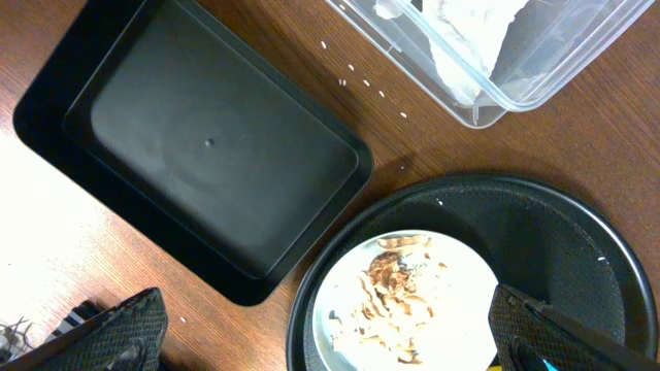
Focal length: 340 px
The range from the camera to the surface at 232,332 is 0.353 metres.
The range from the camera to the surface at 521,128 is 0.322 metres.
The range from the camera to the surface at 602,137 is 0.323 metres.
The range from the camera to the surface at 495,110 is 0.318 metres.
The range from the camera to the surface at 46,345 is 0.064 metres.
The range from the camera to the surface at 575,347 is 0.063 metres.
The camera sees the surface at 352,218 at a depth of 0.318 metres.
Between the surface at 352,218 and the surface at 602,137, the distance is 0.257 metres.
